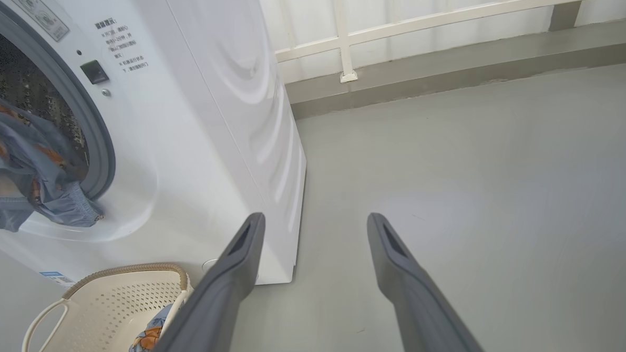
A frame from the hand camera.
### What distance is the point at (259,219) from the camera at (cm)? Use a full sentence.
The point at (259,219) has a depth from the camera of 10.0 cm.

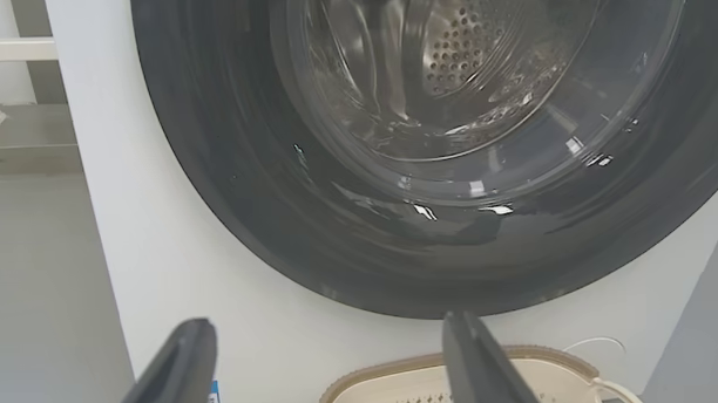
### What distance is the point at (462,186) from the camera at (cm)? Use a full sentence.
The point at (462,186) has a depth from the camera of 49.6 cm.

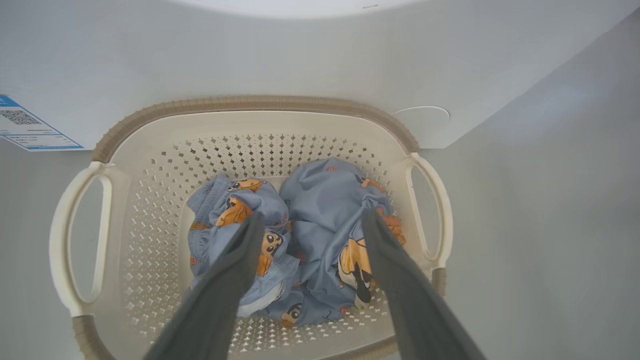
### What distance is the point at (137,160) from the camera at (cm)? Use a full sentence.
The point at (137,160) has a depth from the camera of 21.5 cm.

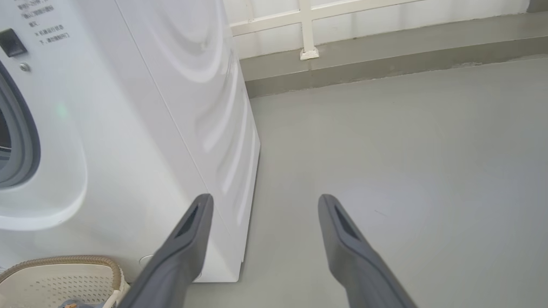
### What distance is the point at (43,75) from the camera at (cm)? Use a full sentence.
The point at (43,75) has a depth from the camera of 23.0 cm.

